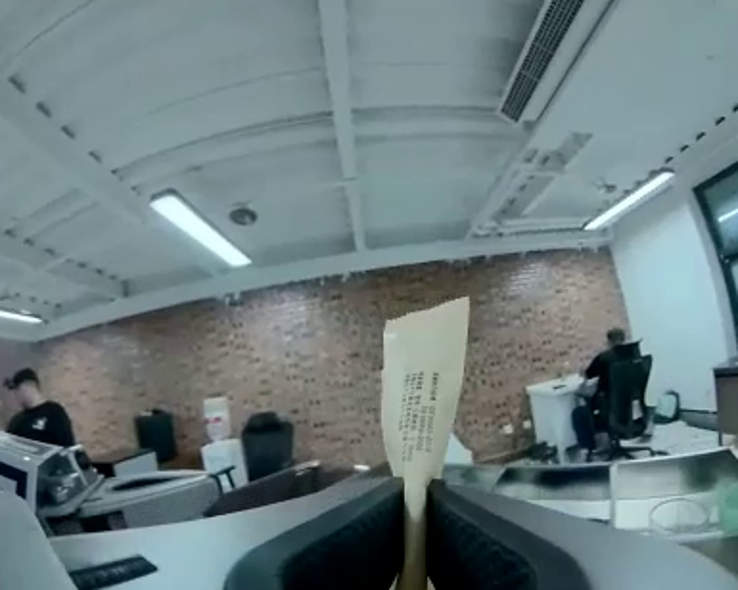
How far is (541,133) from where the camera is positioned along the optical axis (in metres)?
1.850

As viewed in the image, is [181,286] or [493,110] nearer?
[493,110]

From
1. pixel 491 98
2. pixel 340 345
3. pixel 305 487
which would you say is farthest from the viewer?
pixel 340 345

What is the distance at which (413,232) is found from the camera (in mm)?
4226

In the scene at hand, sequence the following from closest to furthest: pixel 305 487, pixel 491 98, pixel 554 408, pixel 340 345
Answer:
pixel 305 487 → pixel 491 98 → pixel 554 408 → pixel 340 345

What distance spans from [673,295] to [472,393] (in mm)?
3402

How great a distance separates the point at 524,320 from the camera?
12.756 feet

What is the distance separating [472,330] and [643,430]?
2456 mm

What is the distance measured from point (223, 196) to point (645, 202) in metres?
5.751

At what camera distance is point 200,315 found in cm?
422.8

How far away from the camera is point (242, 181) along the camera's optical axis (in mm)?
2818

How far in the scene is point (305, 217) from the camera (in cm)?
360.6

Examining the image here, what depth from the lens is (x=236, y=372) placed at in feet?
12.891

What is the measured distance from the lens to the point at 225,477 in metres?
2.986

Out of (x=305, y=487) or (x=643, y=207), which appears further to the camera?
(x=643, y=207)

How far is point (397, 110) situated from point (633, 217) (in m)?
4.238

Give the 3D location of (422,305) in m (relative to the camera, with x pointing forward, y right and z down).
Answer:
(4.047, 0.751, 0.143)

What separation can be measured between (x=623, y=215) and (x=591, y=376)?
317.9 centimetres

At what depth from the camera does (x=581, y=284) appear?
402.3cm

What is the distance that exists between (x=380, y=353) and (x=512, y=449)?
7.638 feet

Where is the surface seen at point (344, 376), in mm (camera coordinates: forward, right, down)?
(3819, -351, 1090)

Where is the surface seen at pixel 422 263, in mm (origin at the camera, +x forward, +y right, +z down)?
(4243, 779, -475)
